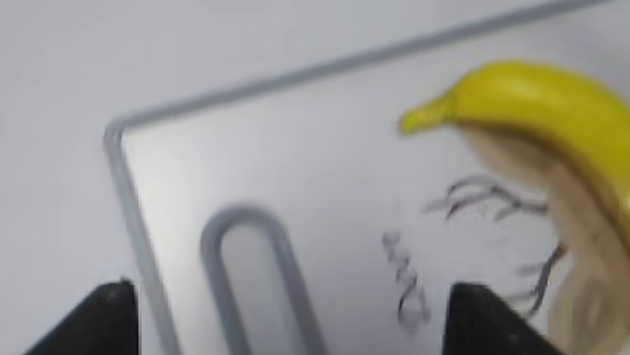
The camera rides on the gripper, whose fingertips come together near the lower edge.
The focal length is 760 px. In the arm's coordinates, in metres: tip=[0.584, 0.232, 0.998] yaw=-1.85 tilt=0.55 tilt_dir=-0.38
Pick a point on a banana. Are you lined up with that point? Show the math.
Banana: pixel (551, 105)
Spot straight below the gripper: (253, 304)
Offset right in the image ≈ 0.126 m
Offset up in the image ≈ 0.086 m
Image right, in the arm's axes = (cos(yaw), sin(yaw)) = (cos(-1.85), sin(-1.85)) = (-0.276, -0.961)
Image up, in the arm's axes = (-sin(yaw), cos(yaw)) = (0.961, -0.276)
Move = offset right * image right + offset up * image up = 0.126 * (-0.276, -0.961) + 0.086 * (0.961, -0.276) = (0.048, -0.145) m
Target = tip + move = (0.584, 0.232) + (0.048, -0.145) = (0.632, 0.087) m
Distance to move = sqrt(0.048^2 + (-0.145)^2) = 0.153 m
Lined up (within 0.02 m)? 0.153 >= 0.02, so no
